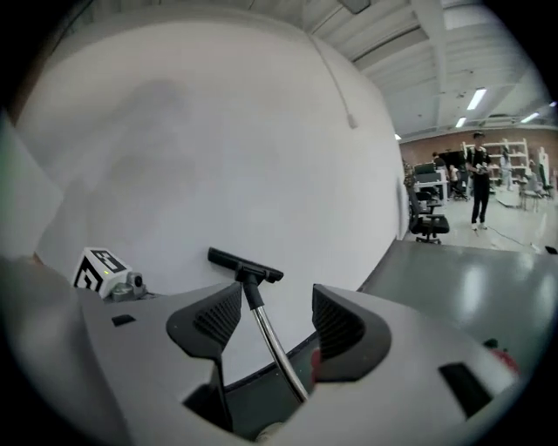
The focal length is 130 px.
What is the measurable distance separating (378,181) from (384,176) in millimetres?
244

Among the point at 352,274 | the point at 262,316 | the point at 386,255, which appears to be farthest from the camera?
the point at 386,255

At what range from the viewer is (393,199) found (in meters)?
1.33

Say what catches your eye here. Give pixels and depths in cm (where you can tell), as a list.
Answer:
- wand (269, 340)
- nozzle (246, 263): 36.6 cm
- office chair (427, 221)

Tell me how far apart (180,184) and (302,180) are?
481mm

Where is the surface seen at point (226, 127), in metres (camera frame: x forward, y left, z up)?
(0.394, 0.192, 0.333)

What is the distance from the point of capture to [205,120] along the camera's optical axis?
35.1 cm

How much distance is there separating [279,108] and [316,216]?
21.43 inches

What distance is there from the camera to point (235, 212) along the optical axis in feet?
1.42

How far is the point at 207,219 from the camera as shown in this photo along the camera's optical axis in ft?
1.26

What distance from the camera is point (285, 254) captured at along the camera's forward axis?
54.4 cm

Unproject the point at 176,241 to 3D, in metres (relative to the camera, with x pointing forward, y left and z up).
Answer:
(0.335, 0.311, -0.063)

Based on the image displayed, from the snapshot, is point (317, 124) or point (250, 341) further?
point (317, 124)

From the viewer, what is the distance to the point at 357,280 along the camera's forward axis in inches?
34.86

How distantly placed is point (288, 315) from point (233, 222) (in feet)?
1.65

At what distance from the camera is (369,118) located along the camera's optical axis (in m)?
1.02

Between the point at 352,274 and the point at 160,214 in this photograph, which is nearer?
the point at 160,214

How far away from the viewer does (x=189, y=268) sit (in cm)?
35.2
